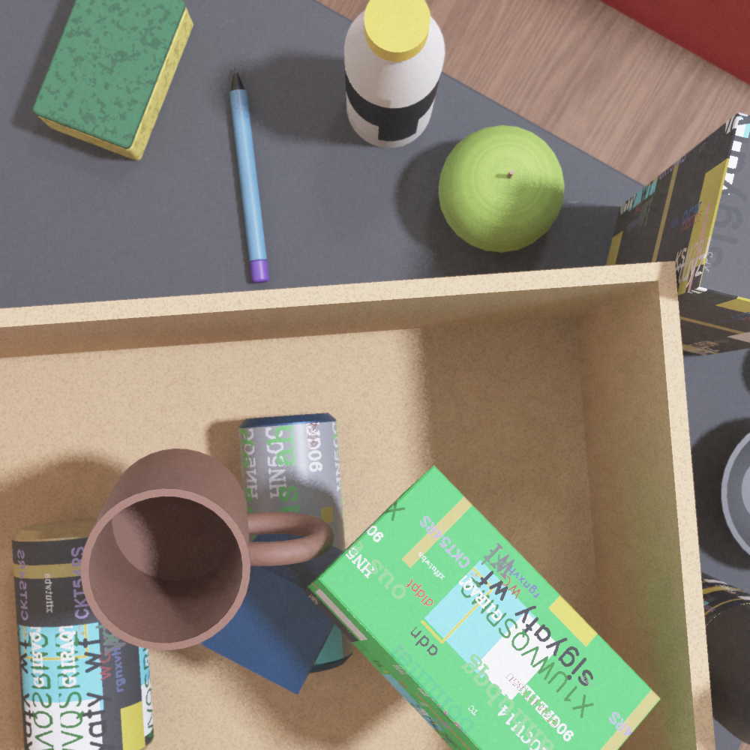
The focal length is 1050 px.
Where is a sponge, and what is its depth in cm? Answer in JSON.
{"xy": [114, 71], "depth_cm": 57.4}
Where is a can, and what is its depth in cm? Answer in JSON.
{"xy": [73, 652], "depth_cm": 52.7}
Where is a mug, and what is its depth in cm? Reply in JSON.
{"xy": [183, 550], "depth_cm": 49.2}
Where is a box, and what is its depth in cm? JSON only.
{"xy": [476, 631], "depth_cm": 41.8}
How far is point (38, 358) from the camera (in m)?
0.598
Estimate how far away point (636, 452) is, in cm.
49.0
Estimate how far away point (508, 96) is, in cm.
121.8
